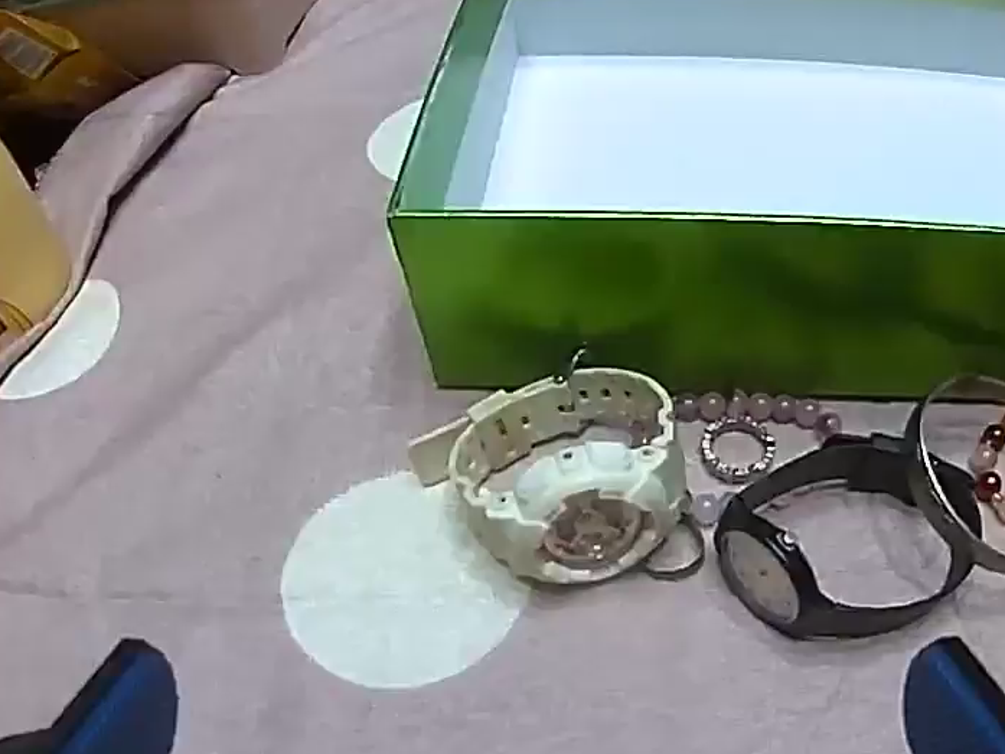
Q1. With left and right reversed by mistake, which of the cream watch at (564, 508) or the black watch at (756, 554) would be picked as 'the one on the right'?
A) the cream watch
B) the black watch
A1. A

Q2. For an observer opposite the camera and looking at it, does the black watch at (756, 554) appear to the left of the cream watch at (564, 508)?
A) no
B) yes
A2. B

